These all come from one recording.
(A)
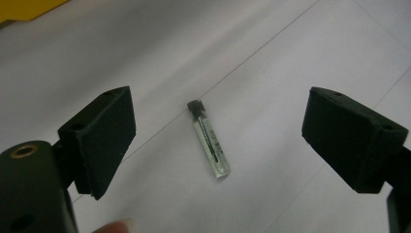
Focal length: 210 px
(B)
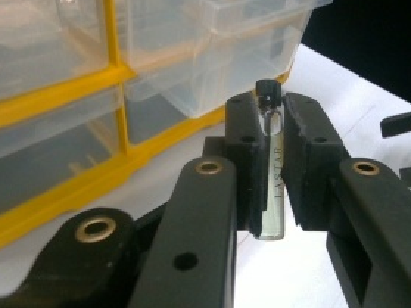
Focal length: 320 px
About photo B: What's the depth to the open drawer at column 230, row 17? The camera is 16.0 cm from the open drawer at column 230, row 17.
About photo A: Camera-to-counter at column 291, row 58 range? Estimated at 16.3 cm.
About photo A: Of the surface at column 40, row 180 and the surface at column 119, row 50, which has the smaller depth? The surface at column 40, row 180, by the look of it.
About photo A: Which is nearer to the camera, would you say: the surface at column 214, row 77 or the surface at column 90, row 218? It looks like the surface at column 90, row 218 is nearer.
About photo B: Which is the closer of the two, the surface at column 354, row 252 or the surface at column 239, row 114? The surface at column 354, row 252 is closer.
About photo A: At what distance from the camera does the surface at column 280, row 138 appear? I'd estimate 14.7 cm.
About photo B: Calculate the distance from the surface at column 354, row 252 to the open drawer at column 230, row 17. That's roughly 13.0 cm.
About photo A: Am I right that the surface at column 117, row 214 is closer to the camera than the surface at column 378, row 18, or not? yes
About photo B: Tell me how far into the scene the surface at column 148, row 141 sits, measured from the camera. Looks like 32.8 cm.
